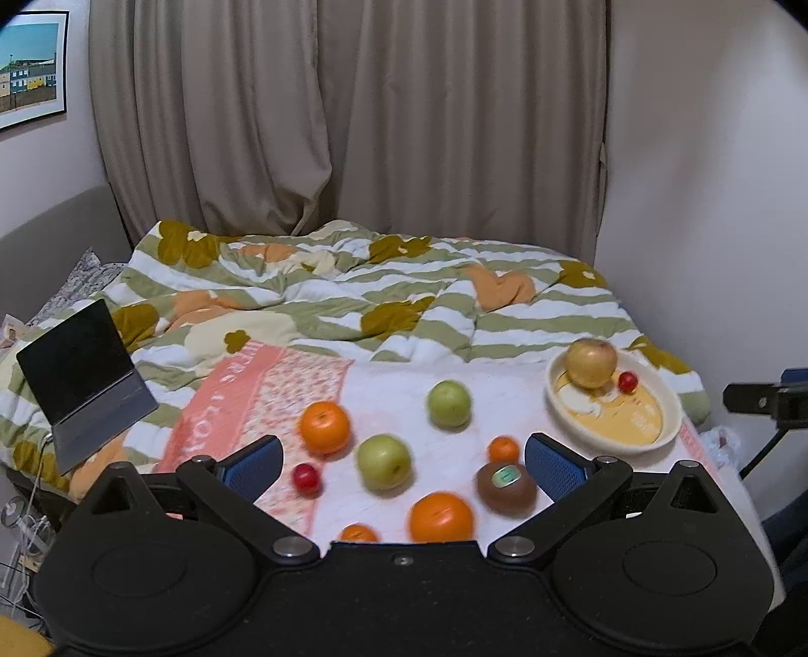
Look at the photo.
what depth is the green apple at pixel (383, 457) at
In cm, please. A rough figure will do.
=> I'd estimate 34 cm.
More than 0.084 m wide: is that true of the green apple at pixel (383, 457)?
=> No
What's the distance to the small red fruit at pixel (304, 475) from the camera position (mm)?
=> I'd say 346 mm.
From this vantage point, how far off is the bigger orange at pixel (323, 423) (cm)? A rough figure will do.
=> That's 38 cm.
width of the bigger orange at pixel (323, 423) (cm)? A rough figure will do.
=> I'd say 5 cm.
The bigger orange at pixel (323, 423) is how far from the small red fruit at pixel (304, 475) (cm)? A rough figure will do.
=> About 6 cm apart.
